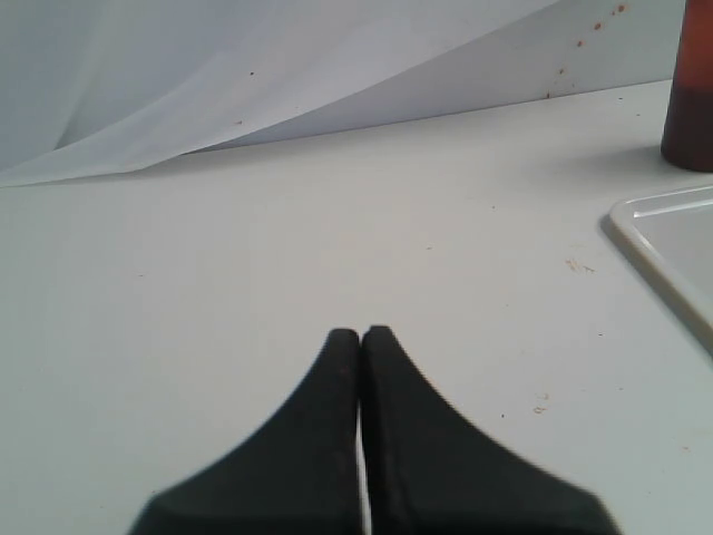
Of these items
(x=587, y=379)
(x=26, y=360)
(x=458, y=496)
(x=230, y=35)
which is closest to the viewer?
(x=458, y=496)

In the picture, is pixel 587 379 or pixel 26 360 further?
pixel 26 360

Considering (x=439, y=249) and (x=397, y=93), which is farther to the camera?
(x=397, y=93)

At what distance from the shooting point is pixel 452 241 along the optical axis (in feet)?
1.50

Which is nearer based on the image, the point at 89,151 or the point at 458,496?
the point at 458,496

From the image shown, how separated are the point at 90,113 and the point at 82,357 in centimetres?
31.5

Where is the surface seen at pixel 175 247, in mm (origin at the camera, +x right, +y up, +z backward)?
(-166, -5, -509)

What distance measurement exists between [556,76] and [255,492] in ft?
2.24

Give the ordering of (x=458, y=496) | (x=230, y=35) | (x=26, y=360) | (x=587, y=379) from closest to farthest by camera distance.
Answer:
1. (x=458, y=496)
2. (x=587, y=379)
3. (x=26, y=360)
4. (x=230, y=35)

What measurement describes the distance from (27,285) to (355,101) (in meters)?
0.39

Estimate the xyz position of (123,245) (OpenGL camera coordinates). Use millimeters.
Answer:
(-221, -3, -526)

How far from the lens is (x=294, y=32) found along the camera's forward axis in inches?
22.34

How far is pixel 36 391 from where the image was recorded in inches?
15.03

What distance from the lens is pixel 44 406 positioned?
370 mm

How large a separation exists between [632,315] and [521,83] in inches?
14.98

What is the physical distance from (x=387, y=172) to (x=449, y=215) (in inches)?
4.34

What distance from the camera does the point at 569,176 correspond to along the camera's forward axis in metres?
0.51

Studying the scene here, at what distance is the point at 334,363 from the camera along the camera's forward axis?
0.345ft

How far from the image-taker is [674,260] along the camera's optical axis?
1.304 feet

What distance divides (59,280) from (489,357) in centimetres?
37.8

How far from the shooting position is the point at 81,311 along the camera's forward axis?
1.477 feet

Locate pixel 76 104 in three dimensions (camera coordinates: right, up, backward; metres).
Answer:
(-0.301, 0.149, -0.598)

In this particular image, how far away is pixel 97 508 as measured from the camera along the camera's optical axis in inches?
11.84
